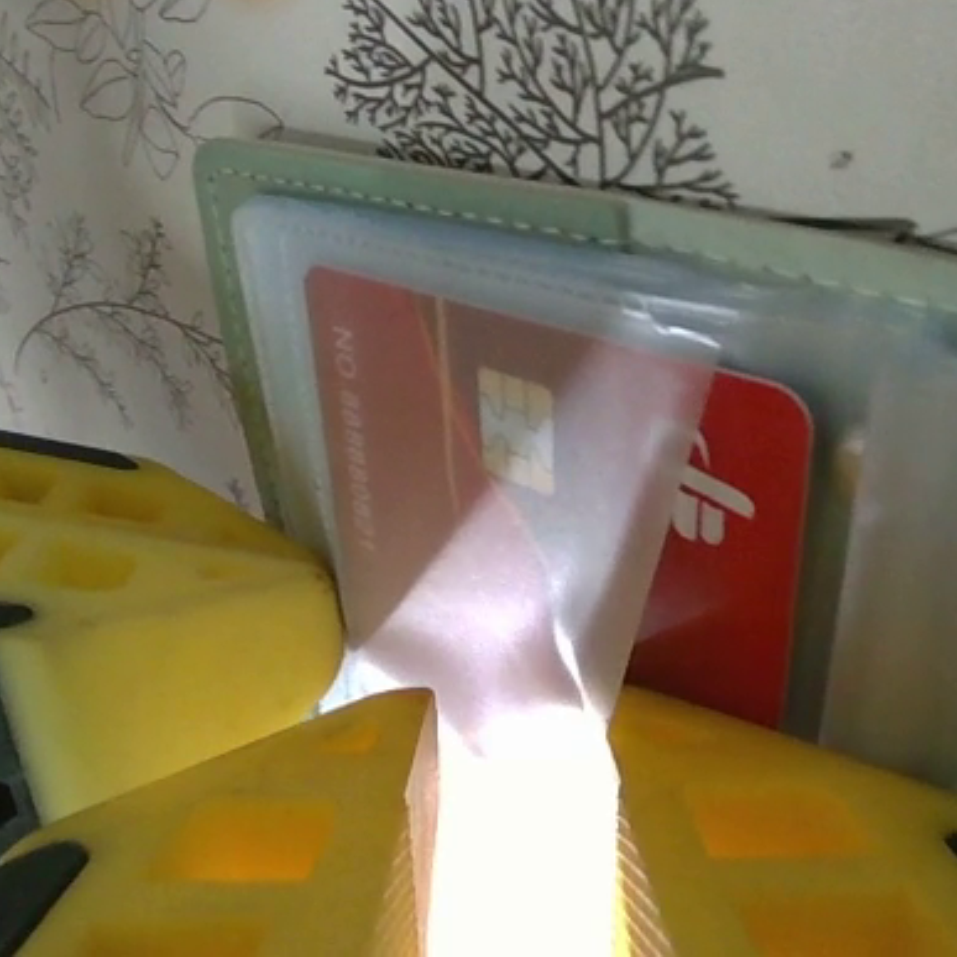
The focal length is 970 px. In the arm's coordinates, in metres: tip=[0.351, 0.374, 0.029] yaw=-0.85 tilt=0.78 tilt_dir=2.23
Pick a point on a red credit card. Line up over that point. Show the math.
Red credit card: pixel (431, 389)
Spot straight below the gripper: (553, 698)
Error right in the picture ≈ -0.015 m
Error up in the picture ≈ 0.029 m
Picture right, in the arm's axes = (cos(yaw), sin(yaw)) = (cos(-0.85), sin(-0.85)) = (0.660, -0.751)
Picture up, in the arm's axes = (-sin(yaw), cos(yaw)) = (0.751, 0.660)
Move = error right · picture right + error up · picture up = -0.015 · (0.660, -0.751) + 0.029 · (0.751, 0.660) = (0.012, 0.030) m
Target = tip + move = (0.351, 0.374) + (0.012, 0.030) = (0.363, 0.404) m
Length of the move = √(0.012² + 0.030²) = 0.032 m
Lined up already (within 0.02 m)? 0.032 ≥ 0.02, so no
